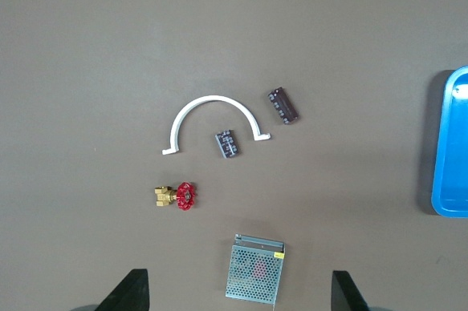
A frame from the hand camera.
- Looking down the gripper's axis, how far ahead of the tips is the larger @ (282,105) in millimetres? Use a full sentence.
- Projected onto the approach axis, the distance from the fingertips to the larger @ (282,105) comes to 395 mm.
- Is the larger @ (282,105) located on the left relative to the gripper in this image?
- No.
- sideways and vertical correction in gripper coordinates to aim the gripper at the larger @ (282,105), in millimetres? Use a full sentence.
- The sideways and vertical offset from the gripper's axis to the larger @ (282,105) is 51 mm to the right and 142 mm up.
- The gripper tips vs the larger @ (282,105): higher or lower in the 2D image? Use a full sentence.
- In the 2D image, the gripper tips appear lower than the larger @ (282,105).
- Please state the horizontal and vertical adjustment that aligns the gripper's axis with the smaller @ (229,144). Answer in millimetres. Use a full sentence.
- The sideways and vertical offset from the gripper's axis to the smaller @ (229,144) is 45 mm to the left and 73 mm up.
